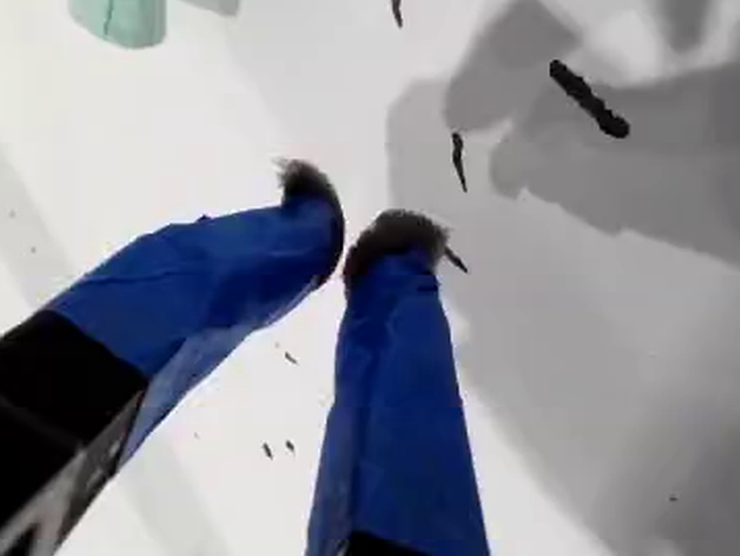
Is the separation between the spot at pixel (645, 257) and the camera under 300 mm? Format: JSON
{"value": true}
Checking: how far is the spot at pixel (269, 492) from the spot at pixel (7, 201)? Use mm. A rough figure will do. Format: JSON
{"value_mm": 116}
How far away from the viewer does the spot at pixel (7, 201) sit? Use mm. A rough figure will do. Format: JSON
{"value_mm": 282}
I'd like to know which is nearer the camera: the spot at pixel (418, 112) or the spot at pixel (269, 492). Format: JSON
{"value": "spot at pixel (418, 112)"}
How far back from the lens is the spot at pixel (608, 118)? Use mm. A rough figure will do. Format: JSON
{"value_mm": 142}
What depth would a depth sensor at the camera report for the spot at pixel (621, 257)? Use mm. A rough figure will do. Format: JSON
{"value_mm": 147}
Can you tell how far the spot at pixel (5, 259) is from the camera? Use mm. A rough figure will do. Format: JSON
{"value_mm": 295}
